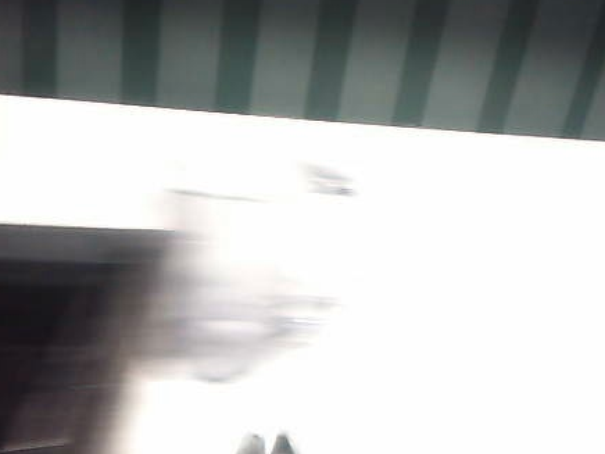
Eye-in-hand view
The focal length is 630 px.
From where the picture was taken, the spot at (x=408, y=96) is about 53.9 cm away.
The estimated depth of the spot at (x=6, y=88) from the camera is 51.0 cm.
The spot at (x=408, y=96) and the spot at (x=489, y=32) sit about 8.4 cm from each other.
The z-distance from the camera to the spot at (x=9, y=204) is 46.4 cm.
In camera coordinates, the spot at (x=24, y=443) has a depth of 27.1 cm.
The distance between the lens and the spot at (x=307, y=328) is 36.0 cm.
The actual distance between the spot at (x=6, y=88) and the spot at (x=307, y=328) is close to 32.8 cm.
